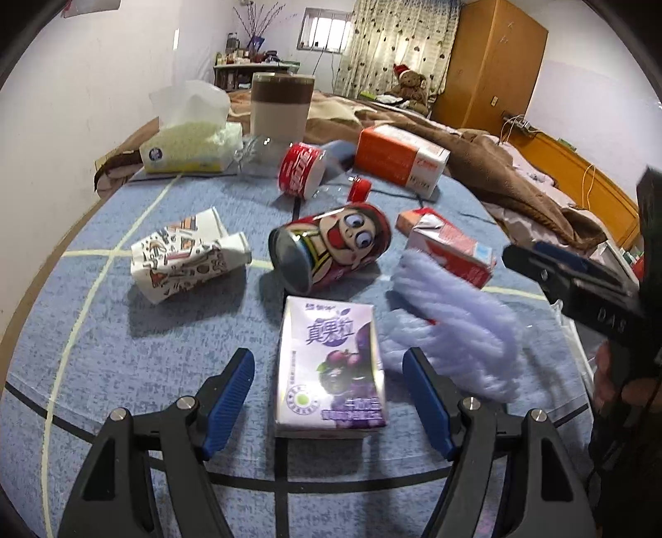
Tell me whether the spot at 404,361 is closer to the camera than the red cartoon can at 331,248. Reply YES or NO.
YES.

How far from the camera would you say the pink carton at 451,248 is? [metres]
Estimated at 0.171 m.

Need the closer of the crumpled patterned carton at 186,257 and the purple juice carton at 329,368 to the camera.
The purple juice carton is closer.

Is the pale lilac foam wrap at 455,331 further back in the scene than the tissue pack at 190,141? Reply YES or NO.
NO.

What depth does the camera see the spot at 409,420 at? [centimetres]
The spot at 409,420 sits about 13.1 cm away.

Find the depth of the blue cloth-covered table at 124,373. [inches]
Looks like 4.5 in.

